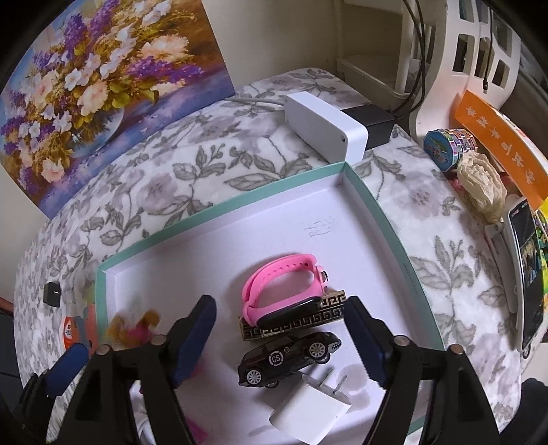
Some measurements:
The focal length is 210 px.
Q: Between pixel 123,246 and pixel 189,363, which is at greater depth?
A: pixel 123,246
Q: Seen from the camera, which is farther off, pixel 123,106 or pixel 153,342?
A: pixel 123,106
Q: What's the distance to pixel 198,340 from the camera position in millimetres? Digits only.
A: 87
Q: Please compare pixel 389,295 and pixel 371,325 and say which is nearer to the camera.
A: pixel 371,325
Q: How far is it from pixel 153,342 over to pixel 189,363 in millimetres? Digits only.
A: 18
